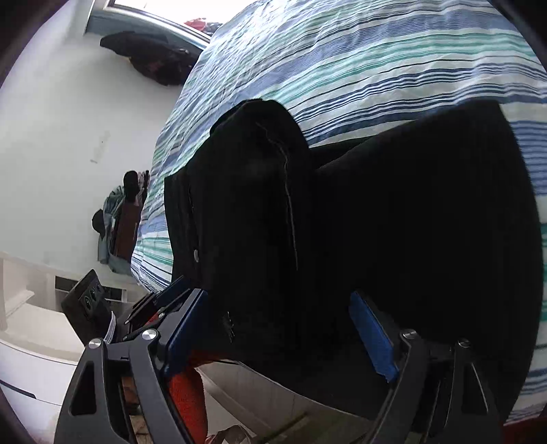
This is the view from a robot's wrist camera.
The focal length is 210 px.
Which object, the spot at (362, 99) or the spot at (227, 88), has more distance to the camera? Answer: the spot at (227, 88)
Tell me how far into the scene the spot at (339, 284) sits, measured from the camera. Answer: roughly 119 mm
Check which of the spot at (98, 258) and the spot at (289, 308) is farther from the camera. Answer: the spot at (98, 258)
